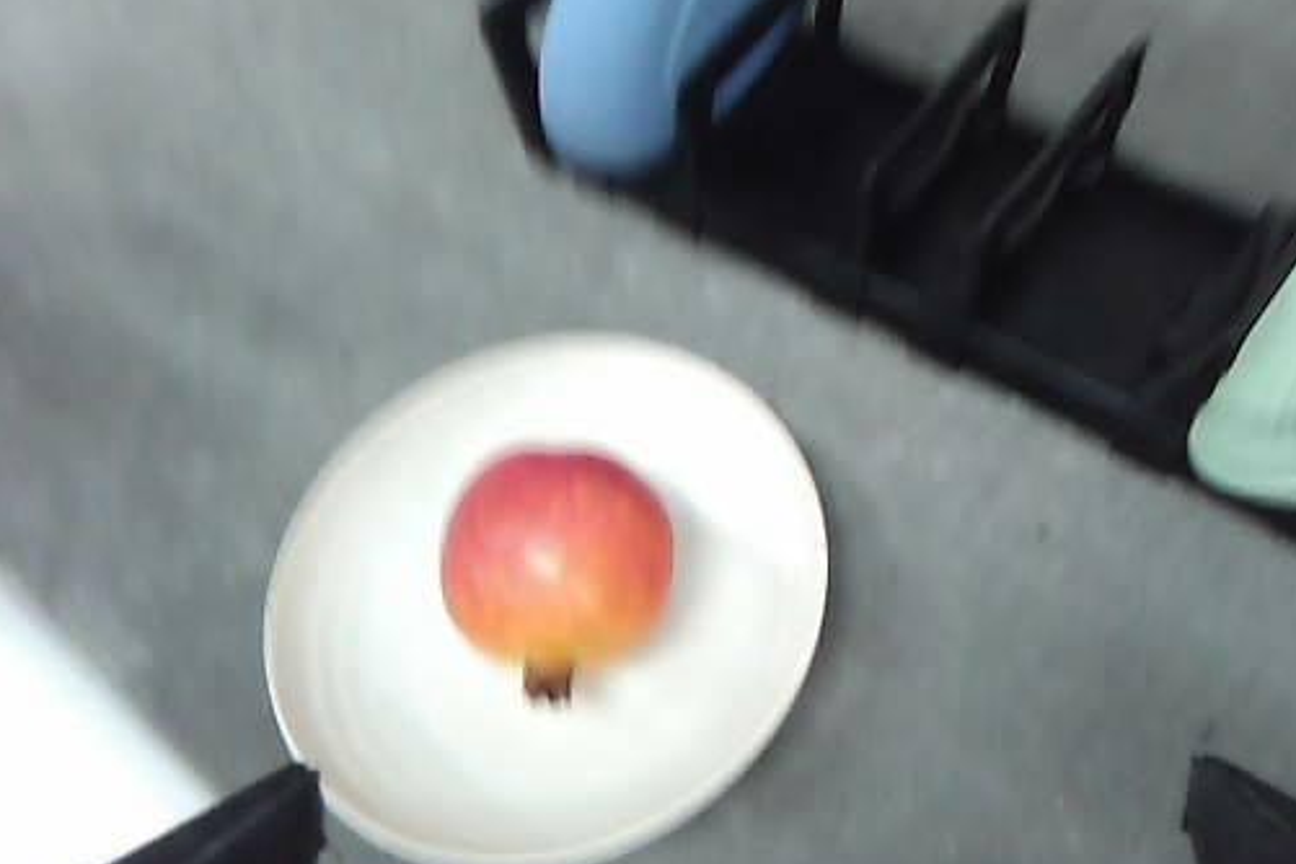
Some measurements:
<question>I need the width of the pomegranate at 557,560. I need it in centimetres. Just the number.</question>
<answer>7.4</answer>
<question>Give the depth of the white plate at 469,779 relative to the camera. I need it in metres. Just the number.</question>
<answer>0.396</answer>
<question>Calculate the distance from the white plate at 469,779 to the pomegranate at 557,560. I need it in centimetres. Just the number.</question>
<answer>9.0</answer>
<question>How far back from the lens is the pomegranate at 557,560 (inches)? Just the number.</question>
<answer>14.2</answer>
